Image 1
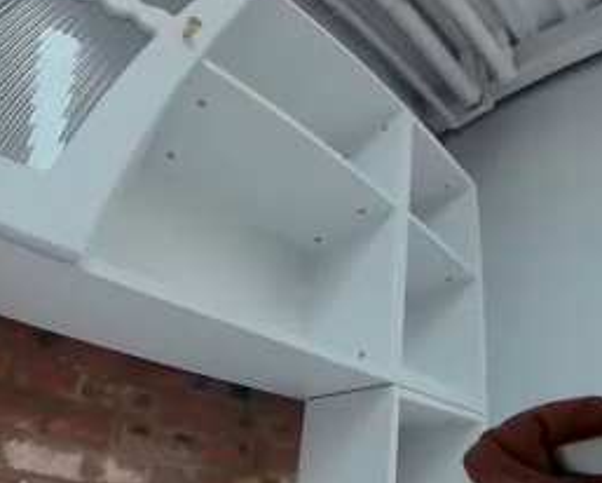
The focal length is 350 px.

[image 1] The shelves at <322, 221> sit 72.2 cm from the camera.
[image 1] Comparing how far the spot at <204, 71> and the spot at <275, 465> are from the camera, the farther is the spot at <275, 465>.
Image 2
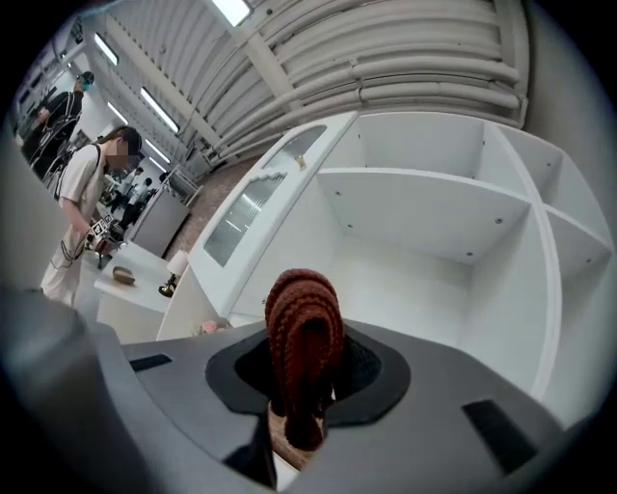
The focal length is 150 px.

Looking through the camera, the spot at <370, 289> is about 35.5 cm away.
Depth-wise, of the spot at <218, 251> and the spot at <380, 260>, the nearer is the spot at <218, 251>.
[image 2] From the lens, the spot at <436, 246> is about 29.0 cm away.
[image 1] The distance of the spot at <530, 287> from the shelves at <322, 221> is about 76.2 cm.
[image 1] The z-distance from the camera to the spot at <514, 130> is 144.4 cm.
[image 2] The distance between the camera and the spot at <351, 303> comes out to 35.8 cm.
